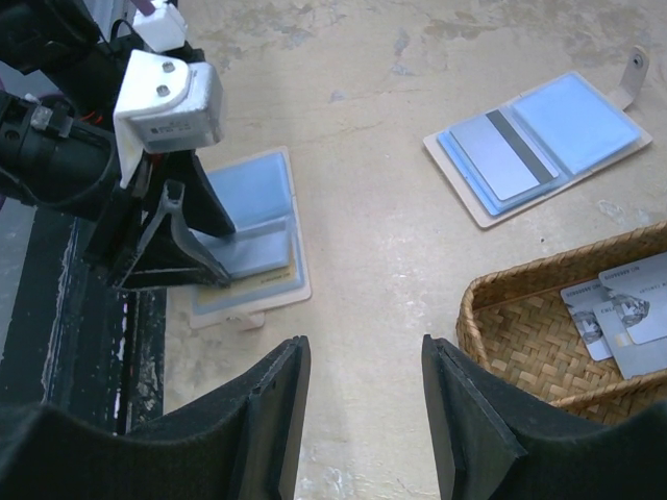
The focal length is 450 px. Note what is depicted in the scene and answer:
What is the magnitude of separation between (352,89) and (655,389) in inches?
14.49

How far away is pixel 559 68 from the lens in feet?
1.341

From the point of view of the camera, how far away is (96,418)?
36.4 cm

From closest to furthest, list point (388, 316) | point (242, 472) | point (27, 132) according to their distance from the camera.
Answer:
point (242, 472) → point (27, 132) → point (388, 316)

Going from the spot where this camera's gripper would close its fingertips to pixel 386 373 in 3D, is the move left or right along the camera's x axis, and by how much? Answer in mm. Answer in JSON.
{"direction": "right", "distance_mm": 28}

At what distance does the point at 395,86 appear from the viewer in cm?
44.9

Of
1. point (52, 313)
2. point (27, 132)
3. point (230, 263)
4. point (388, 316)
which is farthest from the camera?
point (52, 313)

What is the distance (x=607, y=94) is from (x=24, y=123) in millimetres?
434

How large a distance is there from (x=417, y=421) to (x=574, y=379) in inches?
4.27

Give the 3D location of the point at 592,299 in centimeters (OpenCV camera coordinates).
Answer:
(18.1, 3.5, 30.1)

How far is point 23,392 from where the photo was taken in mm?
387

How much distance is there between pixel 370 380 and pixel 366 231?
124 millimetres

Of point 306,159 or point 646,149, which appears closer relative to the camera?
point 646,149

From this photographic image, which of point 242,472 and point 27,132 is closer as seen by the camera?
point 242,472

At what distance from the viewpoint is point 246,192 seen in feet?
1.400

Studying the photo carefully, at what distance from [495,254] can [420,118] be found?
0.516 feet

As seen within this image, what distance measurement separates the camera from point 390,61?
0.467 metres

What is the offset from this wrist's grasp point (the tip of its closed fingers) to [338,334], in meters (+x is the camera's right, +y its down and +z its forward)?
(-0.006, 0.027, 0.201)

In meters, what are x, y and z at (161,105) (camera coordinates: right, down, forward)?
(-0.081, -0.068, 0.220)

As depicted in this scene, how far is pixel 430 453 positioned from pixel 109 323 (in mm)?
286

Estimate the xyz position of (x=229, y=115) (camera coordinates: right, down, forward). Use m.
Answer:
(-0.108, -0.142, 0.489)

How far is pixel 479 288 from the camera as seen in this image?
273mm

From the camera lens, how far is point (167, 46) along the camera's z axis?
0.790 ft

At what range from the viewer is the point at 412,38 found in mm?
476

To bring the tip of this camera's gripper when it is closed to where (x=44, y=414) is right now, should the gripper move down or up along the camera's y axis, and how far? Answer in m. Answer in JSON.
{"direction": "up", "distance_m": 0.025}

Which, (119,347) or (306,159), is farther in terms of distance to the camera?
(306,159)

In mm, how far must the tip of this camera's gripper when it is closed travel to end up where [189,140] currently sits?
154
